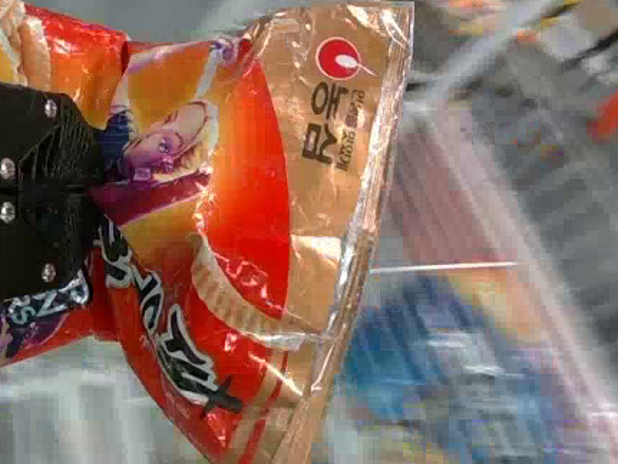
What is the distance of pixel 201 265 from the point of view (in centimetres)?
14.6

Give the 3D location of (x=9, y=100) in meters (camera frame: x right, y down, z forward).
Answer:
(-0.070, -0.030, 0.127)

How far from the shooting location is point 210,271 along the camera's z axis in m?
0.15

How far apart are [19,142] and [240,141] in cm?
5.5

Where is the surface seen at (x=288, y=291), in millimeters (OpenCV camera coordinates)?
(-5, 15, 149)

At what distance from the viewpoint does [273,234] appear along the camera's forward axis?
0.492ft

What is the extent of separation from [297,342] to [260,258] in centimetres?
2.4

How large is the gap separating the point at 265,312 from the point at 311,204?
3.1 centimetres

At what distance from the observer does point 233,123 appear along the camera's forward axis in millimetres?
154

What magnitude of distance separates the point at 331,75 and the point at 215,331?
77 mm

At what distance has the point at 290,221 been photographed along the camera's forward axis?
0.15m

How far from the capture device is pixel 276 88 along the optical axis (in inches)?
6.10

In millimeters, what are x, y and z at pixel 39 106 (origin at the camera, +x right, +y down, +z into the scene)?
(-67, -31, 136)

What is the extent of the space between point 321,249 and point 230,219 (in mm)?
26

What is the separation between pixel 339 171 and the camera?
156 mm

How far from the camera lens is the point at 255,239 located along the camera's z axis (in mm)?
149

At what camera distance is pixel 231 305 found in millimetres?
145
